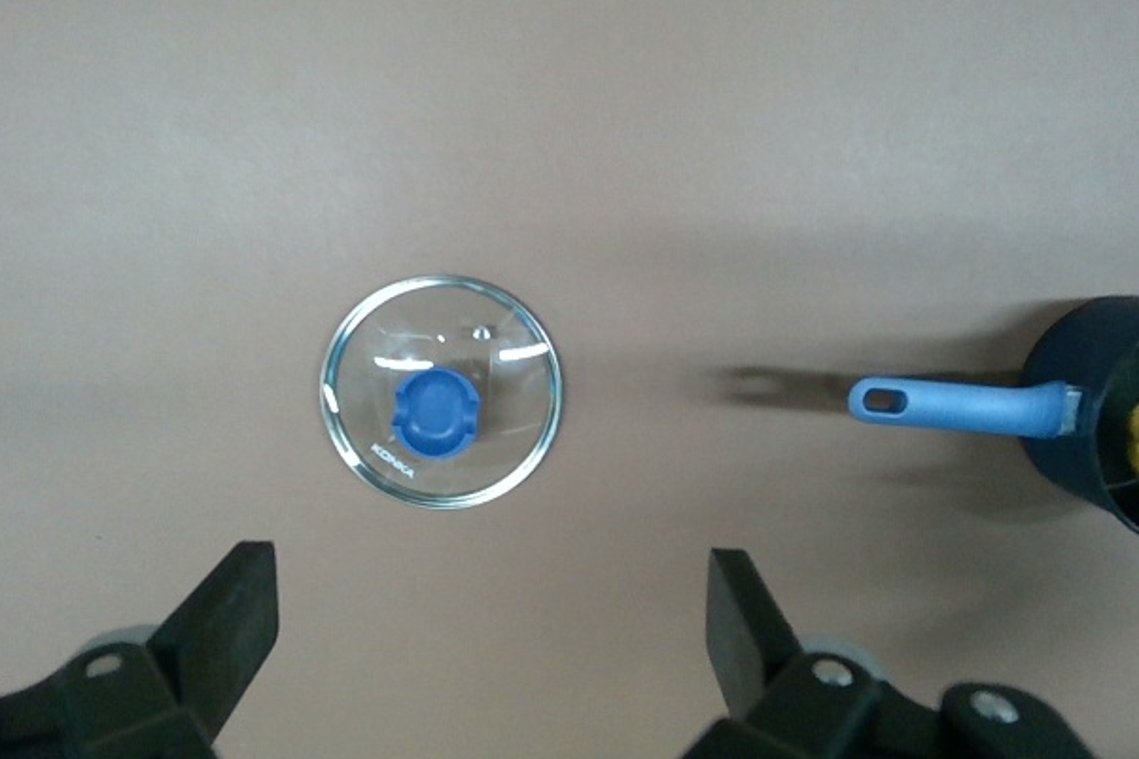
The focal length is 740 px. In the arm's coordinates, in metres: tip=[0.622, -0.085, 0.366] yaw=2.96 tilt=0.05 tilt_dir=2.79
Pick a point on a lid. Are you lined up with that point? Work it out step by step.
Lid: at (443, 381)
Where the gripper would land: (501, 350)
Offset right in the picture ≈ -0.037 m
Offset up in the picture ≈ -0.012 m
Picture right, in the arm's axes = (cos(yaw), sin(yaw)) = (cos(2.96), sin(2.96)) = (-0.984, 0.181)
Picture up, in the arm's axes = (-sin(yaw), cos(yaw)) = (-0.181, -0.984)
Move = offset right × picture right + offset up × picture up = -0.037 × (-0.984, 0.181) + (-0.012) × (-0.181, -0.984) = (0.039, 0.005) m
Target = tip + move = (0.622, -0.085) + (0.039, 0.005) = (0.661, -0.080) m
Distance to move = √(0.039² + 0.005²) = 0.039 m
Lined up (within 0.02 m)? 0.039 ≥ 0.02, so no
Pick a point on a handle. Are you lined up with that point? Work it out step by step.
Handle: at (1039, 409)
Where the gripper would land: (501, 350)
Offset right in the picture ≈ 0.344 m
Offset up in the picture ≈ -0.036 m
Picture right, in the arm's axes = (cos(yaw), sin(yaw)) = (cos(2.96), sin(2.96)) = (-0.984, 0.181)
Picture up, in the arm's axes = (-sin(yaw), cos(yaw)) = (-0.181, -0.984)
Move = offset right × picture right + offset up × picture up = 0.344 × (-0.984, 0.181) + (-0.036) × (-0.181, -0.984) = (-0.332, 0.098) m
Target = tip + move = (0.622, -0.085) + (-0.332, 0.098) = (0.290, 0.013) m
Distance to move = √((-0.332)² + 0.098²) = 0.346 m
Lined up (within 0.02 m)? 0.346 ≥ 0.02, so no
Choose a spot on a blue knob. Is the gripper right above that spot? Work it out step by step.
Blue knob: at (434, 423)
Where the gripper would land: (501, 350)
Offset right in the picture ≈ -0.045 m
Offset up in the picture ≈ -0.041 m
Picture right, in the arm's axes = (cos(yaw), sin(yaw)) = (cos(2.96), sin(2.96)) = (-0.984, 0.181)
Picture up, in the arm's axes = (-sin(yaw), cos(yaw)) = (-0.181, -0.984)
Move = offset right × picture right + offset up × picture up = -0.045 × (-0.984, 0.181) + (-0.041) × (-0.181, -0.984) = (0.052, 0.032) m
Target = tip + move = (0.622, -0.085) + (0.052, 0.032) = (0.674, -0.053) m
Distance to move = √(0.052² + 0.032²) = 0.061 m
Lined up (within 0.02 m)? 0.061 ≥ 0.02, so no
